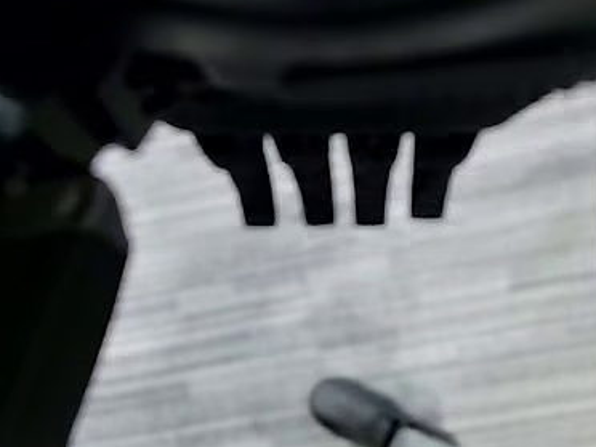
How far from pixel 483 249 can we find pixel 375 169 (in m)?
0.51

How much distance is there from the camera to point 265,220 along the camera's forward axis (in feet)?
0.51

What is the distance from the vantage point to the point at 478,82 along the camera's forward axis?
0.205 ft

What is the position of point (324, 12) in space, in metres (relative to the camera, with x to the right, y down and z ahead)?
(0.003, -0.022, 0.051)

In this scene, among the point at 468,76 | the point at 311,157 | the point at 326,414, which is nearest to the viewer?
the point at 468,76

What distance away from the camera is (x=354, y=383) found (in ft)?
1.95

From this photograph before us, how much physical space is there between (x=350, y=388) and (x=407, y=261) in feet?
0.57

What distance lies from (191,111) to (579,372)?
0.63 m

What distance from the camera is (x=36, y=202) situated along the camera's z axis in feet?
0.22

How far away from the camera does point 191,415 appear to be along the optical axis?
0.68m

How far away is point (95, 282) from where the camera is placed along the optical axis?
0.245ft

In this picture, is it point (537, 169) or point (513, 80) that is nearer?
point (513, 80)

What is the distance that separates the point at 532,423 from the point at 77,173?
0.64 meters

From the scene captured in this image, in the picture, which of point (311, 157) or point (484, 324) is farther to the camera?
point (484, 324)

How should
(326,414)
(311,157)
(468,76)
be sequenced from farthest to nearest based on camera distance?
(326,414)
(311,157)
(468,76)

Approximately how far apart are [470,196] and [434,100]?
1.897 feet

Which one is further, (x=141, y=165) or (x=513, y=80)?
(x=141, y=165)

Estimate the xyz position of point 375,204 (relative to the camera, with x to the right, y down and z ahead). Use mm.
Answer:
(27, -7, 164)

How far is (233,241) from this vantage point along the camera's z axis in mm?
689

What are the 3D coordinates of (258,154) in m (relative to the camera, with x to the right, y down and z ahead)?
(-0.009, -0.017, 0.119)

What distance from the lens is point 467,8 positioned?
5.0 centimetres

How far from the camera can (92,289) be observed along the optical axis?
0.07m
